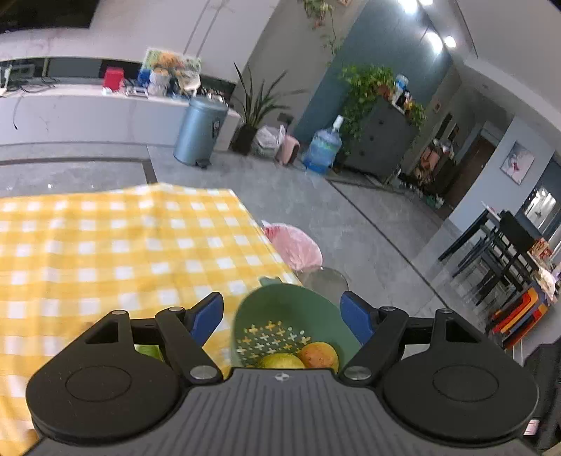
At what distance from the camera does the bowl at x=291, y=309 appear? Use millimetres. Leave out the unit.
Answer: 396
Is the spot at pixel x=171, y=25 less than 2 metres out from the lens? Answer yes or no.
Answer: yes
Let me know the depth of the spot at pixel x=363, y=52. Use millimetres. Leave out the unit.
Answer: 1995
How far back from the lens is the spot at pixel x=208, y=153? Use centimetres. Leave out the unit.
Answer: 151.7
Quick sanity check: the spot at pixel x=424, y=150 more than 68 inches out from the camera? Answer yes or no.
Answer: yes
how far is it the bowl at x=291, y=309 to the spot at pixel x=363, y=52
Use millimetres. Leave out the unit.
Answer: 2576
